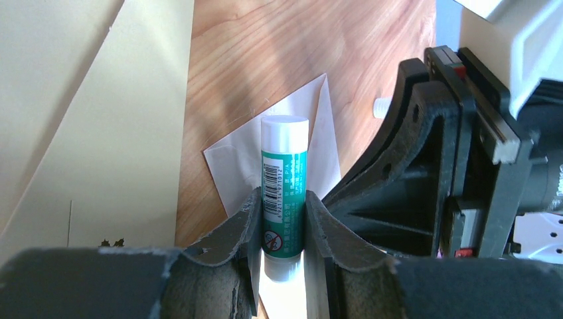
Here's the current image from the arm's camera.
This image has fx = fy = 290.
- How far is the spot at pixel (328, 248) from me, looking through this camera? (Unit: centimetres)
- 7.9 cm.
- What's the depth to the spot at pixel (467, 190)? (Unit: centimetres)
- 12.9 cm.
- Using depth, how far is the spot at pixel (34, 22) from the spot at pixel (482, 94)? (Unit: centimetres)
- 14.6 cm.
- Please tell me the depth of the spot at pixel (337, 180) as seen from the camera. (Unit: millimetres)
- 236 mm.
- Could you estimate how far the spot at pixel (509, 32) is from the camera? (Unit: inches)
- 3.8 in.
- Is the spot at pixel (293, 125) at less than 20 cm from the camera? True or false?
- True.
